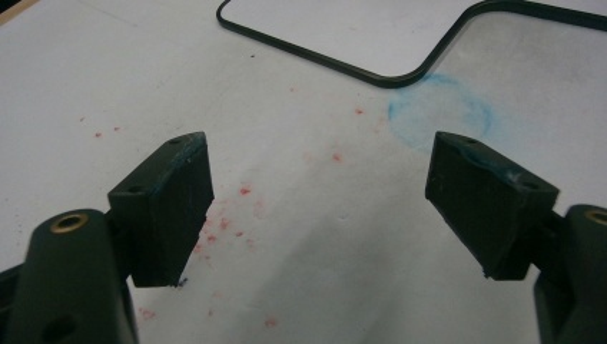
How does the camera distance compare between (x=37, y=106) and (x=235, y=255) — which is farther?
(x=37, y=106)

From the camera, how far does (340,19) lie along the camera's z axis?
0.630 feet

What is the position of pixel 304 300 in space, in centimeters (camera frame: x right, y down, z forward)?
(0.0, 4.8, 11.6)

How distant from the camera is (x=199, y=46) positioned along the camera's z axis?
21.4 centimetres

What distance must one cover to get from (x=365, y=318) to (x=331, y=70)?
0.128 meters

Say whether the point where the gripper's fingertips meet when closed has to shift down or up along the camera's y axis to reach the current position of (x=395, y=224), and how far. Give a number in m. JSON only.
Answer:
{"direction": "down", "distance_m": 0.025}

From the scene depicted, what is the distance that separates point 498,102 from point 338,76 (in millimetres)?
80

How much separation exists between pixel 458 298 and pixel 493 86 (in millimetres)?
102

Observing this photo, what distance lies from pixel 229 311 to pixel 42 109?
205 mm

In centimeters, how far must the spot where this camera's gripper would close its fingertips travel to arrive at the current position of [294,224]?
3.8

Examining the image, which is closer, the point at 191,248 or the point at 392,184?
the point at 191,248

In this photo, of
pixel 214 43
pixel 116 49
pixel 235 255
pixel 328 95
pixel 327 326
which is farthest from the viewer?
pixel 116 49

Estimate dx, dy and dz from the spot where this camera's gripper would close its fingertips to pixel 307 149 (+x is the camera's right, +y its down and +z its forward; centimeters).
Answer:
(-0.3, -0.6, 4.4)

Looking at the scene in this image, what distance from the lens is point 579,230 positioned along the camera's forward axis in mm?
66

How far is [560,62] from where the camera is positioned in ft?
0.483

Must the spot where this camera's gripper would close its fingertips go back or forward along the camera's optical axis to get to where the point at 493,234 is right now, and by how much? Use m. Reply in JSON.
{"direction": "back", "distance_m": 0.027}

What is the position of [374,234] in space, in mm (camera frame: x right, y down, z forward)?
(28, 25, 124)

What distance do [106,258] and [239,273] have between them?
0.232 feet

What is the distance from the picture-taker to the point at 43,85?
0.752 ft

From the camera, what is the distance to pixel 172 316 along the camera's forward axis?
123mm

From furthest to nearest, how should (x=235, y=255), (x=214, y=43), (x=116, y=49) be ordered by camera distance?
(x=116, y=49) > (x=214, y=43) > (x=235, y=255)

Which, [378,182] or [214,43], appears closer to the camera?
[378,182]

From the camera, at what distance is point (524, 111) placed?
0.138 metres

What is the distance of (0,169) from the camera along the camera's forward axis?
0.189 metres

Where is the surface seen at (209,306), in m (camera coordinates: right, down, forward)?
(-0.037, 0.053, 0.122)

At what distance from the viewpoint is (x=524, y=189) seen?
7.2 centimetres

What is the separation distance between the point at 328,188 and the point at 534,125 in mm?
94
